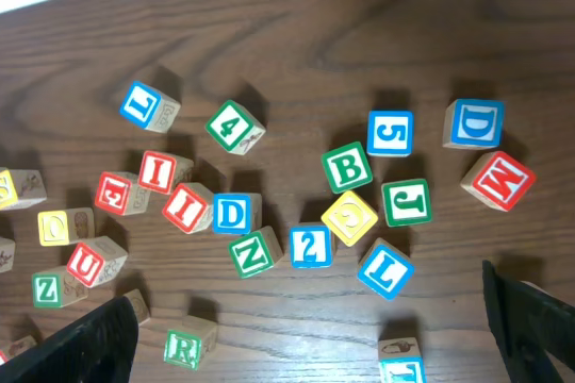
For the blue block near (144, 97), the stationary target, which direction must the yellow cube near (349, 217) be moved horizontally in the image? left
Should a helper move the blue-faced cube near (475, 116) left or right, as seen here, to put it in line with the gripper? left
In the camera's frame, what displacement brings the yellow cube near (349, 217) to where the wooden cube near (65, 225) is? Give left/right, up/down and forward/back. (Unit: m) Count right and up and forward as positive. -0.238, -0.011, 0.049
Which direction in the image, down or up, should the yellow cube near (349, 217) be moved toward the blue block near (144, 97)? up
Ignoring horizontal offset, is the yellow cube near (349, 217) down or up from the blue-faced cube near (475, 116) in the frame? down
